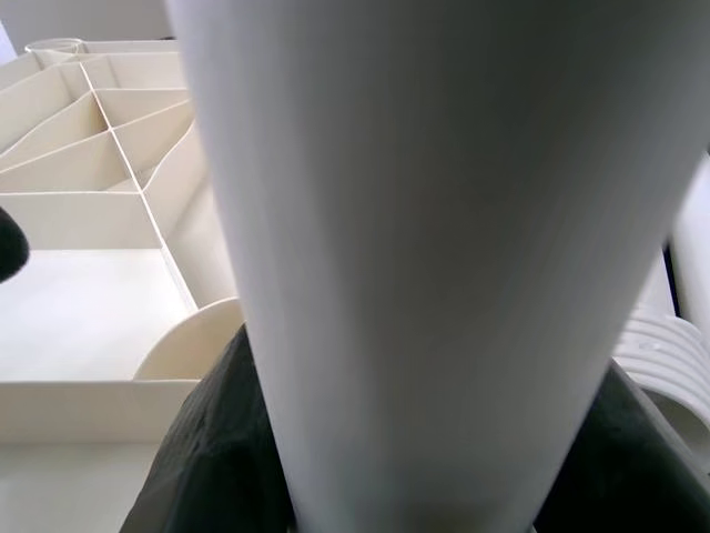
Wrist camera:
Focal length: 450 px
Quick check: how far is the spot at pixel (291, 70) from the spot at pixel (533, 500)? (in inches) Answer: About 2.4 in
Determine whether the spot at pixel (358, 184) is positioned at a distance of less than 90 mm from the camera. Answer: Yes
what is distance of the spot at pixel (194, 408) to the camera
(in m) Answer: About 0.061 m
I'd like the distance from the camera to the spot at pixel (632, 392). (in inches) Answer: About 2.5 in
